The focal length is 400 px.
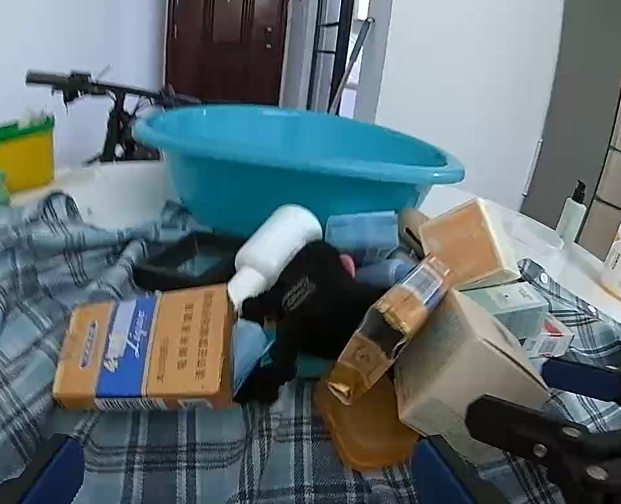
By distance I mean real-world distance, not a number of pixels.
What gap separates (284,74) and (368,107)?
8.370 ft

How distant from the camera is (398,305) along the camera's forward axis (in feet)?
0.541

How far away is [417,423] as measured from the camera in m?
0.173

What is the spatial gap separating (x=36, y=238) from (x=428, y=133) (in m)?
1.727

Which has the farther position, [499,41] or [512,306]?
[499,41]

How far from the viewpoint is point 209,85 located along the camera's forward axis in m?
3.817

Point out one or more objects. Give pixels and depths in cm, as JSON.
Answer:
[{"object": "white bottle", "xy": [273, 256], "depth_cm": 24.3}, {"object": "blue basin", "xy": [294, 166], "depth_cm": 26.6}, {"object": "yellow-green box", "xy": [10, 152], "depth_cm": 39.3}]

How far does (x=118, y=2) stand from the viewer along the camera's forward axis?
5.684 feet

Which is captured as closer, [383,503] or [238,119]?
[383,503]

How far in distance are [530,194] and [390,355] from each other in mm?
2101

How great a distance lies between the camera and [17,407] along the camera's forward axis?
0.139 m

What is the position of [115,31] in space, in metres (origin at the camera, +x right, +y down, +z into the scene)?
(-1.019, -1.321, 1.810)

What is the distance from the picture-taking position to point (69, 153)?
4.587 feet

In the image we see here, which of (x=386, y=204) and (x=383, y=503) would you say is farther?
(x=386, y=204)

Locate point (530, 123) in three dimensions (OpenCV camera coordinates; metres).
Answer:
(1.142, -0.699, 1.741)

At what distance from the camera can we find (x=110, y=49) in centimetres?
177.7

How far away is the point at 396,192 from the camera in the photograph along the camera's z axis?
32.3 cm

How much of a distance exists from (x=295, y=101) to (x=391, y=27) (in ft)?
7.029
